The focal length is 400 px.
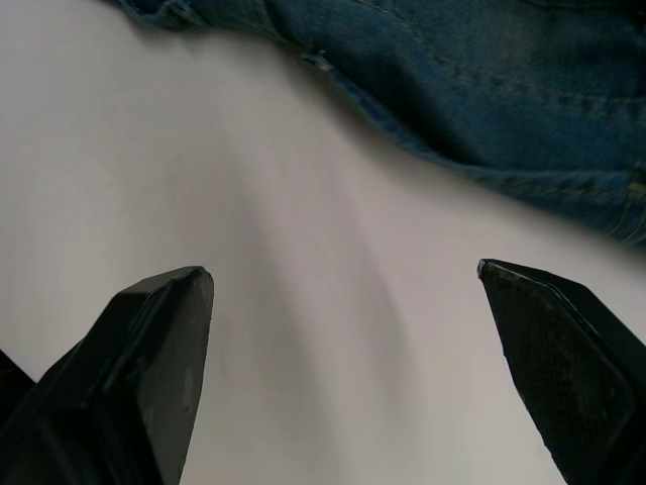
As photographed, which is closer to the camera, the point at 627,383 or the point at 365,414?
the point at 627,383

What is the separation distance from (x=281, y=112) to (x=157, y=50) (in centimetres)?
7.1

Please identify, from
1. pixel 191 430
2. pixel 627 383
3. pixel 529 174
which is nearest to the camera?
pixel 627 383

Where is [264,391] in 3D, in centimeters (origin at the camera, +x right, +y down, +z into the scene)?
(-2.6, 6.8, 17.7)

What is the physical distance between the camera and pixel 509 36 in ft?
0.576

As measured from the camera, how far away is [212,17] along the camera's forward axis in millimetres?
182

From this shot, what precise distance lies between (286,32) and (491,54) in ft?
0.298

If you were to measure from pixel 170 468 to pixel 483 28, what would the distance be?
0.198 metres

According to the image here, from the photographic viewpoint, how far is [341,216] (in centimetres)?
18.5

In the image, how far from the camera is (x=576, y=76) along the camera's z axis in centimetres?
17.3

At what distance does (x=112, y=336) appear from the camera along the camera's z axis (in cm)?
6.1

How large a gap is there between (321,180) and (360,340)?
0.248 feet

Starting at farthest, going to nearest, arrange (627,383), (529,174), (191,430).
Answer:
(529,174)
(191,430)
(627,383)

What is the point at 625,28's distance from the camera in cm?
17.3

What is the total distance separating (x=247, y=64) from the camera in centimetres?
19.2

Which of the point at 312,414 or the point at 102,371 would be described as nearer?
the point at 102,371

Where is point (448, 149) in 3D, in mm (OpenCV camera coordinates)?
(55, -40, 173)

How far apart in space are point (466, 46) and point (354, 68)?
0.169 feet

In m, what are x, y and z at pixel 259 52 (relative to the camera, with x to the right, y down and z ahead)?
(-0.030, -0.091, 0.191)

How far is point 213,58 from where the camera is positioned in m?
0.193

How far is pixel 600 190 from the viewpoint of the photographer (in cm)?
16.3

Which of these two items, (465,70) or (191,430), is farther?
(465,70)

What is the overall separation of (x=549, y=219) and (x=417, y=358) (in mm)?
87
